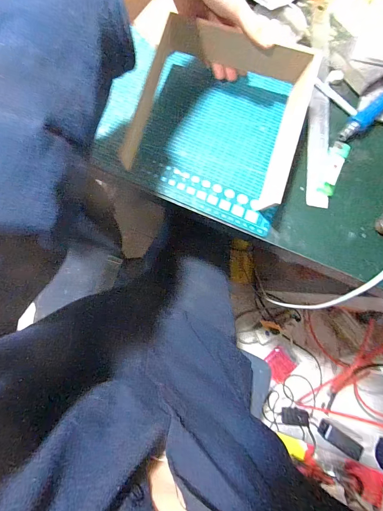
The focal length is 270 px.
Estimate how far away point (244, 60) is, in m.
0.300
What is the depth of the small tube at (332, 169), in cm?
36.2
